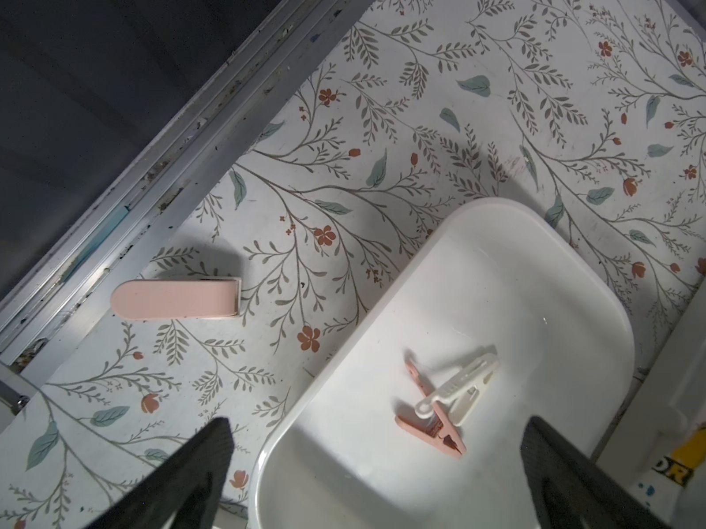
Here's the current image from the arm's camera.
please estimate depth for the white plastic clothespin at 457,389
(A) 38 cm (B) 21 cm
B

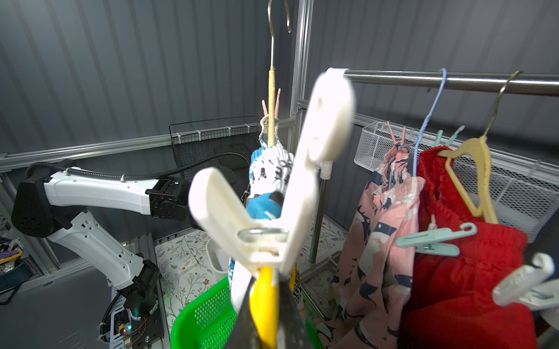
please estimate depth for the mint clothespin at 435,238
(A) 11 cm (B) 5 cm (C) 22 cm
C

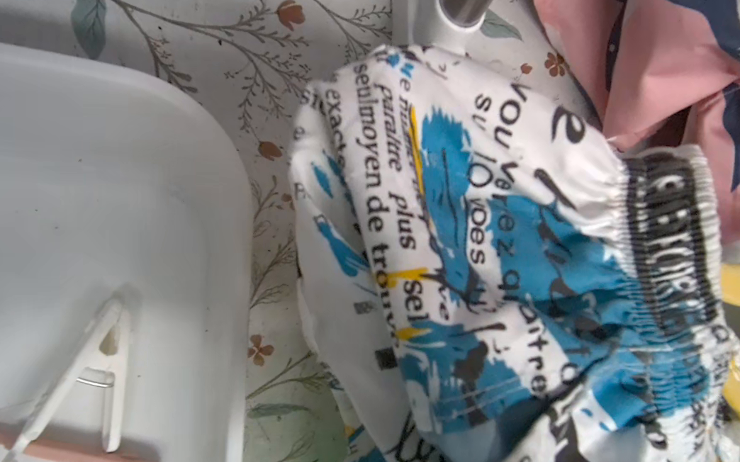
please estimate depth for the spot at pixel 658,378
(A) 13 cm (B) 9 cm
A

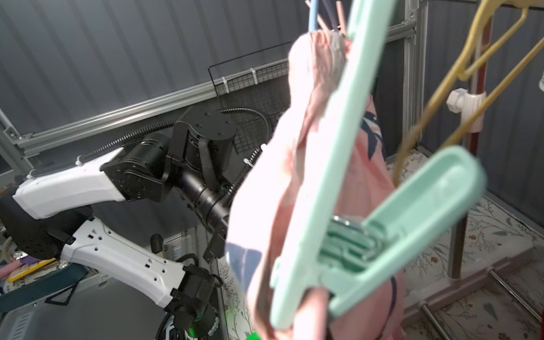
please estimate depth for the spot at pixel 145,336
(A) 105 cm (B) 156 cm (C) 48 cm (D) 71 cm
D

